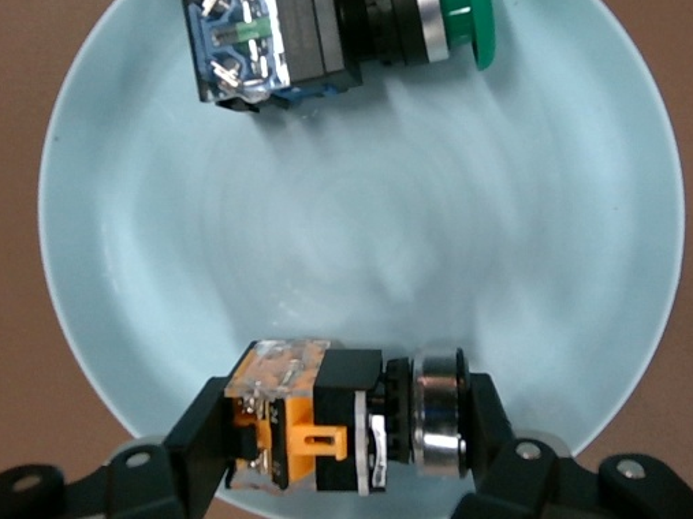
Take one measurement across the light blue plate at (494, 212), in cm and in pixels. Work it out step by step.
True size ~ 18.0 cm
Edge pixels: (43, 156), (681, 180)
Size in pixels = sqrt((681 - 43)**2 + (180 - 156)**2) = 638 px
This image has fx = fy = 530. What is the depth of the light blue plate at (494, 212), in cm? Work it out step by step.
Depth = focal length * true size / size in pixels = 530 * 18.0 / 638 = 15.0 cm
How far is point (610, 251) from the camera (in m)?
0.159
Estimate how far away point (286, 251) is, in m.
0.170
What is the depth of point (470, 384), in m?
0.145
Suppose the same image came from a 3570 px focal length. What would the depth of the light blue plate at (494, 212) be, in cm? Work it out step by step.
Depth = focal length * true size / size in pixels = 3570 * 18.0 / 638 = 100.7 cm
